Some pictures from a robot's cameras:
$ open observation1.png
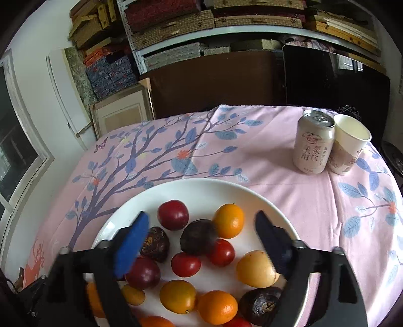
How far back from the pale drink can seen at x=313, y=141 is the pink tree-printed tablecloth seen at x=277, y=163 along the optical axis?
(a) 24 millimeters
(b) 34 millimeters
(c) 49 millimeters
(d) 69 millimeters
(d) 69 millimeters

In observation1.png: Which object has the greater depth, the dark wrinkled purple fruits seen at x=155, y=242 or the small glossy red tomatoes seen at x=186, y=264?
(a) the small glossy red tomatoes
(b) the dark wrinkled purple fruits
(b) the dark wrinkled purple fruits

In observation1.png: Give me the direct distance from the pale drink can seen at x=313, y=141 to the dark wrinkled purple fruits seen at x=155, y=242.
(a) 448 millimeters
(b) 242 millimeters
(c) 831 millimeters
(b) 242 millimeters

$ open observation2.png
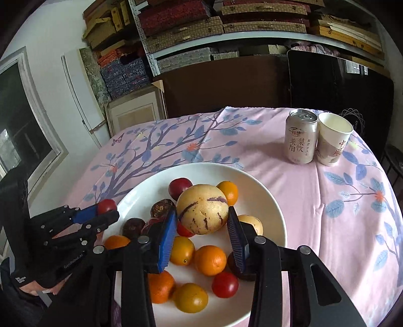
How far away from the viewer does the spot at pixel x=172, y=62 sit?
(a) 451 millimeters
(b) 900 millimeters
(b) 900 millimeters

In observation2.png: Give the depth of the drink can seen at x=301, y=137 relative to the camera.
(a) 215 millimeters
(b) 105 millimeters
(a) 215 millimeters

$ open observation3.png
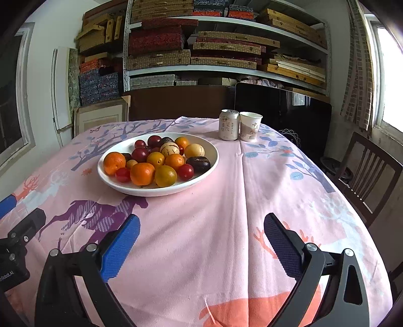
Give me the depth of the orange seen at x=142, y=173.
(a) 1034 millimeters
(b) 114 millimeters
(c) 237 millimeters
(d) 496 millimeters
(c) 237 millimeters

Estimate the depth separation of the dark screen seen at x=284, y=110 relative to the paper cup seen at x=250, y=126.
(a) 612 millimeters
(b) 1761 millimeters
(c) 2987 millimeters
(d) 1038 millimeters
(a) 612 millimeters

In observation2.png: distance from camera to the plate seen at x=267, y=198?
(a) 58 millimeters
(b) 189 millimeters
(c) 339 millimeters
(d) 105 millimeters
(b) 189 millimeters

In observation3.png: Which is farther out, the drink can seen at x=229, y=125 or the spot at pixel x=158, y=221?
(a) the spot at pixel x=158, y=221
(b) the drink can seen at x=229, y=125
(b) the drink can seen at x=229, y=125

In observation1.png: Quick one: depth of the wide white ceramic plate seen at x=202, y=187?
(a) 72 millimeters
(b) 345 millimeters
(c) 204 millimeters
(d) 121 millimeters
(c) 204 millimeters

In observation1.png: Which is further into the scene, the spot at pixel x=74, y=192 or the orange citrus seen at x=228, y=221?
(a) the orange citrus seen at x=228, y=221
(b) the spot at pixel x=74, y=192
(b) the spot at pixel x=74, y=192

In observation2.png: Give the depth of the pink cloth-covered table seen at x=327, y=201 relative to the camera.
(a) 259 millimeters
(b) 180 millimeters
(b) 180 millimeters

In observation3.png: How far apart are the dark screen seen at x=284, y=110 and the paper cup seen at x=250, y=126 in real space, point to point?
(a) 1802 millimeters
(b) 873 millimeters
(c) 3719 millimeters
(b) 873 millimeters

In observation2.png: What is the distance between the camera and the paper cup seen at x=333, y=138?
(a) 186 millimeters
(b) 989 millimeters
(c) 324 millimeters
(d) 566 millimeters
(a) 186 millimeters

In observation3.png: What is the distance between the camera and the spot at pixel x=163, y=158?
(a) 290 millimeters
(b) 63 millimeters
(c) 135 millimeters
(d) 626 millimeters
(a) 290 millimeters

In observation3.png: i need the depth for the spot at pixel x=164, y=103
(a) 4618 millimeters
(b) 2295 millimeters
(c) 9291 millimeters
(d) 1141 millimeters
(d) 1141 millimeters

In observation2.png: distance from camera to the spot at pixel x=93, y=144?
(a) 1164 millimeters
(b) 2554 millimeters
(a) 1164 millimeters

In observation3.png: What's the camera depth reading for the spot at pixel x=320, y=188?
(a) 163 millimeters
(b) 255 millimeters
(b) 255 millimeters

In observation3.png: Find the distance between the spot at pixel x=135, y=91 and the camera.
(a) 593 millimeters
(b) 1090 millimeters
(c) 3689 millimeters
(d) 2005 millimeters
(b) 1090 millimeters

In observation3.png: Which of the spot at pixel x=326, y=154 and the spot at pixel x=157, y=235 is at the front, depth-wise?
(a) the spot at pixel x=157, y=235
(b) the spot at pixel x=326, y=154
(a) the spot at pixel x=157, y=235

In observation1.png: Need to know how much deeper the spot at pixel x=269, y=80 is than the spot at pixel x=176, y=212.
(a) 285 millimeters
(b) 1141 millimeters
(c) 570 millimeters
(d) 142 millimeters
(c) 570 millimeters

